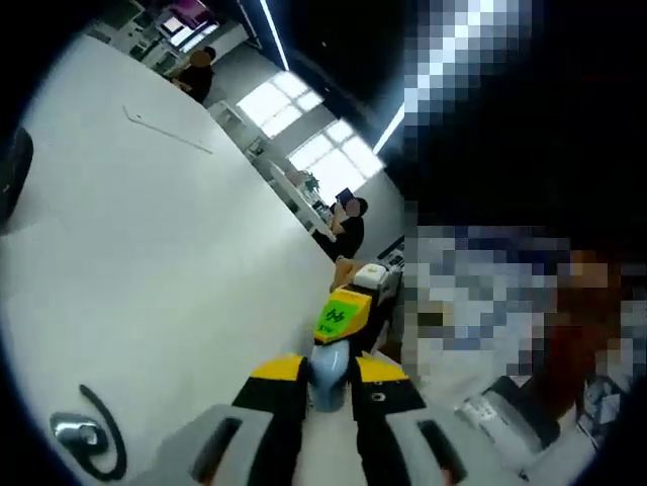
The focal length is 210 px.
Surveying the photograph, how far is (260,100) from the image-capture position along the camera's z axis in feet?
12.206

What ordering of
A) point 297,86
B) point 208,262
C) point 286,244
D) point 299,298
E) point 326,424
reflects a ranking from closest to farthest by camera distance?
point 326,424, point 208,262, point 299,298, point 286,244, point 297,86

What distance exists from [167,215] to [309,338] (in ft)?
0.826

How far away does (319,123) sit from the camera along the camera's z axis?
12.975 ft

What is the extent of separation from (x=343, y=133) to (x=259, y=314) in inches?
184.70

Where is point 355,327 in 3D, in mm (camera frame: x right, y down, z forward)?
(18, 46, 132)

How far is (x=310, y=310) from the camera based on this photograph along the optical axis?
0.374 m

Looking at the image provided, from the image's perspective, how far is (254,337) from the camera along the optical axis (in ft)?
0.653

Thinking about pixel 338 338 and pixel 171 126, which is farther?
pixel 171 126

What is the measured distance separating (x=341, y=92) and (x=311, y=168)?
68.31 inches

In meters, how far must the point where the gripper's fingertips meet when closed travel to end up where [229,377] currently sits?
0.088

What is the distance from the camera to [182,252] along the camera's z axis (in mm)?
182

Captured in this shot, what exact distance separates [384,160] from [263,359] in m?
4.745

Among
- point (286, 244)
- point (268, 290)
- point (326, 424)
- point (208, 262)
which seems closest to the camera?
point (326, 424)

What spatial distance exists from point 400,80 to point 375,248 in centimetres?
342.1

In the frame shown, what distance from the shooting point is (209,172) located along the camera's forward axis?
0.372m

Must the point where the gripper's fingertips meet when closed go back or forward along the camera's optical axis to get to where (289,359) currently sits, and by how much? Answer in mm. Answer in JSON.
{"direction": "back", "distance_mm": 22}

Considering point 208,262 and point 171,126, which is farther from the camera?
point 171,126

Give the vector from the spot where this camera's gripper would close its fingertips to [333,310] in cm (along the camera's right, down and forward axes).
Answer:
(0.6, -1.6, 0.9)

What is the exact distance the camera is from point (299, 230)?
0.789 metres

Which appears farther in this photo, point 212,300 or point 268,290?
point 268,290

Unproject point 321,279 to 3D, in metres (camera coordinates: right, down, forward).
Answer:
(-0.017, 0.064, 0.583)

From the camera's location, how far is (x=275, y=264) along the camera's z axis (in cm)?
37.7

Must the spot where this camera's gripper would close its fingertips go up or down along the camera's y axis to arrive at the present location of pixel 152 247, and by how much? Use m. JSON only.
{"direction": "up", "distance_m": 0.059}

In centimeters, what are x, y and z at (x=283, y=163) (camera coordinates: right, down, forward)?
(-91.8, -191.4, 404.0)

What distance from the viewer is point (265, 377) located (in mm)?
84

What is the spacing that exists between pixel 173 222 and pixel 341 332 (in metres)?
0.213
